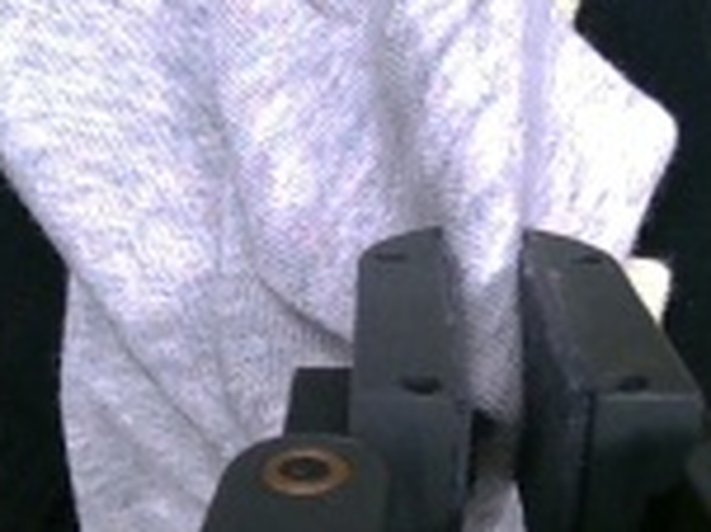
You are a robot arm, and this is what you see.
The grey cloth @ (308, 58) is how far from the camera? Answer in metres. 0.119
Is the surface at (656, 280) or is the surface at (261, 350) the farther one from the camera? surface at (656, 280)
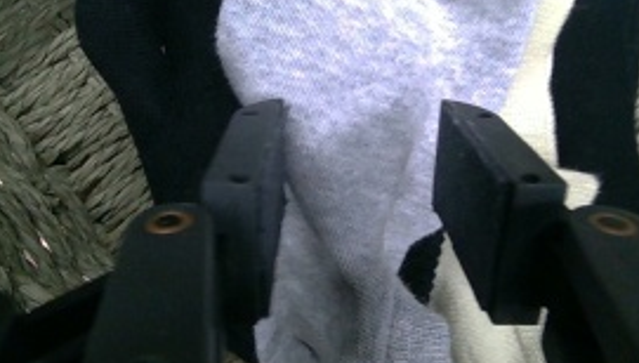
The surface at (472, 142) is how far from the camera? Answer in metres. 0.085
